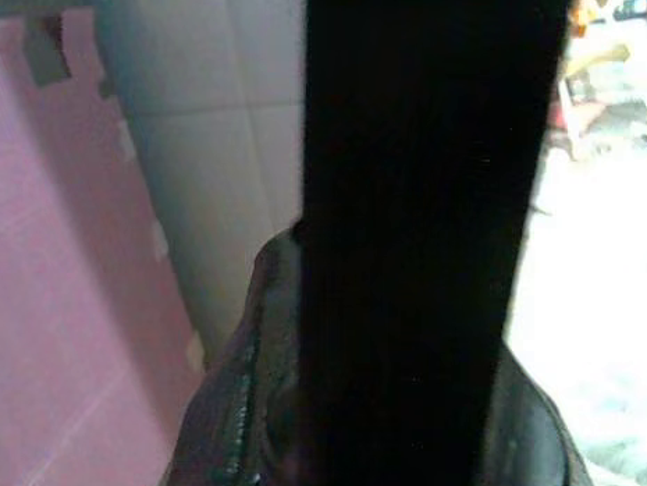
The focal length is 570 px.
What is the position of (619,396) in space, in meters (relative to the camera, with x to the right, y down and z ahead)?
(0.555, 0.287, 1.074)

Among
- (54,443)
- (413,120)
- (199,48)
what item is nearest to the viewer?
(413,120)

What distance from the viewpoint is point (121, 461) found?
1.464 ft

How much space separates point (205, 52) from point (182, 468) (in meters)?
0.569

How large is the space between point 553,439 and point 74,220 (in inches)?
16.29

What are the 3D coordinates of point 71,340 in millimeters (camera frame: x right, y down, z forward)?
(-179, 69, 403)

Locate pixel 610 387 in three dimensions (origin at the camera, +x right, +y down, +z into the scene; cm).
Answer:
(54.7, 27.6, 109.4)

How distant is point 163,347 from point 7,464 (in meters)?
0.189

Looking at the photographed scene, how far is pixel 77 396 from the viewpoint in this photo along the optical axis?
1.327 ft

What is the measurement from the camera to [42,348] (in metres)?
0.375

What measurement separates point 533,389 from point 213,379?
3.7 centimetres

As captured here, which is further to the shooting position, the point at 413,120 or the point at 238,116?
the point at 238,116

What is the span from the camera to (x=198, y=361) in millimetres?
579

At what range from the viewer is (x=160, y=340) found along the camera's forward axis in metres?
0.516

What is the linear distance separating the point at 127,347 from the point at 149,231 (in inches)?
4.25

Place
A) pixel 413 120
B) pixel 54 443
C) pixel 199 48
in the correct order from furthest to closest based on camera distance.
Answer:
pixel 199 48
pixel 54 443
pixel 413 120

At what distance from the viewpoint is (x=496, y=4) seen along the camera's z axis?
0.048 m

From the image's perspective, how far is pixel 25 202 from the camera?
37.3 centimetres

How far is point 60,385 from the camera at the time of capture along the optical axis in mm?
388

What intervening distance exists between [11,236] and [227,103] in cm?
29.4

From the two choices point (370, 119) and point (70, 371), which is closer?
point (370, 119)

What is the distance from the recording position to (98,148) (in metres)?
0.453
